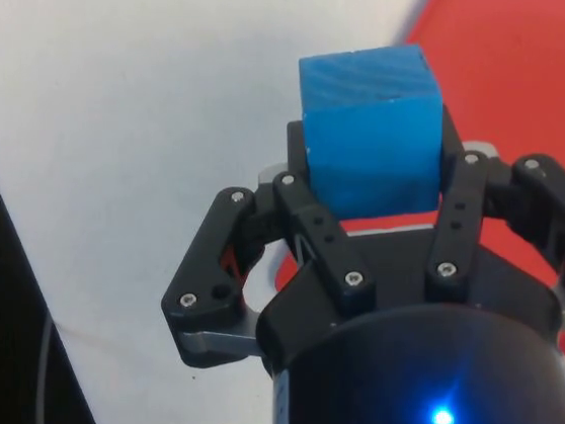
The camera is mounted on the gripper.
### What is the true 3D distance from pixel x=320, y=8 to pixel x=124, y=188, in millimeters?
200 millimeters

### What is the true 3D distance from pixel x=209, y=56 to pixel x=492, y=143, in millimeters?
193 millimeters

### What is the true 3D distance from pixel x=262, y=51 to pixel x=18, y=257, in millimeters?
1239 millimeters

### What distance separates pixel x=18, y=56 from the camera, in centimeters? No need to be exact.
40 centimeters

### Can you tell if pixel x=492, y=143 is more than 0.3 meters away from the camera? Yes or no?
yes

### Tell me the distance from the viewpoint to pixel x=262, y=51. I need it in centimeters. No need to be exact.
39 centimeters

